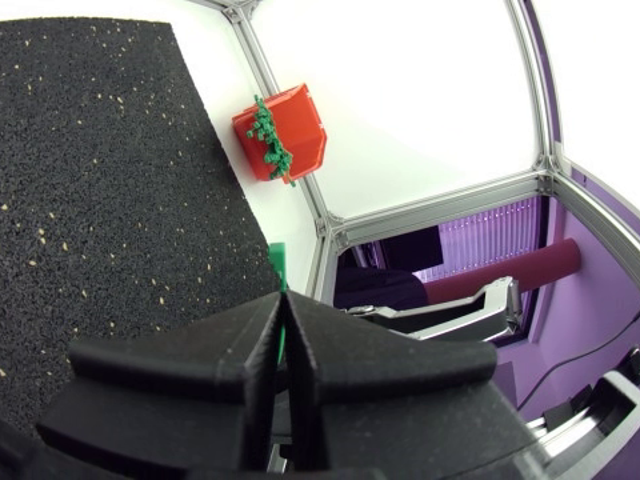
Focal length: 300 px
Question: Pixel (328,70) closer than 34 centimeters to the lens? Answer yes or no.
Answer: no

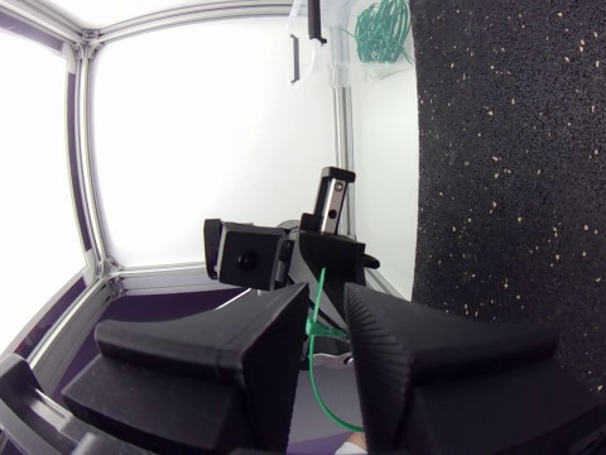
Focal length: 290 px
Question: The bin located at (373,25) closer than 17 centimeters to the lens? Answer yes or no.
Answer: no

